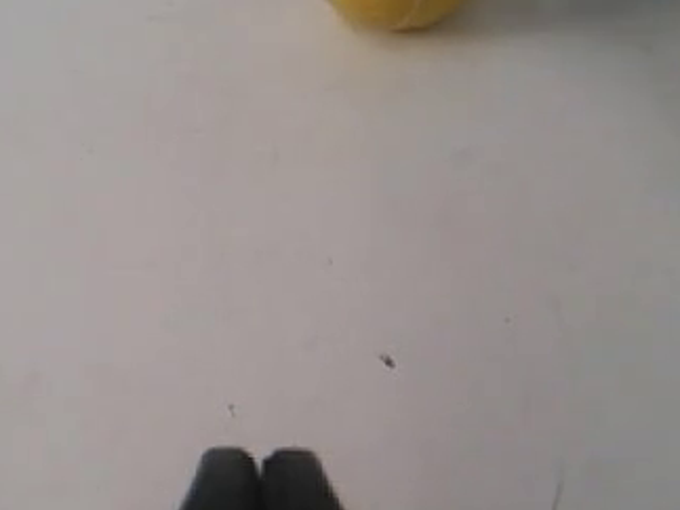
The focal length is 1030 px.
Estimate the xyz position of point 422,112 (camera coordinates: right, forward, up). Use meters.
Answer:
(0.026, 0.335, 0.045)

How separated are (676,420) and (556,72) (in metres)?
0.133

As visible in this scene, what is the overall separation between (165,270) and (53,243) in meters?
0.038

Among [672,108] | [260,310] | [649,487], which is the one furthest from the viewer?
[672,108]

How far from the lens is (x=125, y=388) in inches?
10.52

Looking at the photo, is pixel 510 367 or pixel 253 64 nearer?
pixel 510 367

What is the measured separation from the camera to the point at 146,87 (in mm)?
349

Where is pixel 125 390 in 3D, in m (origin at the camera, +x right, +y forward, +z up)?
(-0.056, 0.267, -0.036)

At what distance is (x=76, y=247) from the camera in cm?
30.2

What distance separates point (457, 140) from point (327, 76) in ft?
0.173

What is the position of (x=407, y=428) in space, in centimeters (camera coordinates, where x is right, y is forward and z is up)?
(1.6, 25.5, -4.2)

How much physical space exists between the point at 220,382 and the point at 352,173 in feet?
0.279

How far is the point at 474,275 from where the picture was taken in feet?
0.943

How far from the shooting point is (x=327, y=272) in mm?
290

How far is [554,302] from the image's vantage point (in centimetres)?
28.0

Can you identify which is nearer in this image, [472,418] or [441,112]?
[472,418]

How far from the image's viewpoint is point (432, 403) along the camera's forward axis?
0.260m

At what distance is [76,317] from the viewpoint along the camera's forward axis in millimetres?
284

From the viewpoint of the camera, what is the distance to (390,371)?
0.874ft

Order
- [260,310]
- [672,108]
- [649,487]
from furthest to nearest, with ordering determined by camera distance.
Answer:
[672,108] → [260,310] → [649,487]

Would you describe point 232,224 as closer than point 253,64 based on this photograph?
Yes

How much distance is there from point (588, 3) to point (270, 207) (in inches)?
5.46
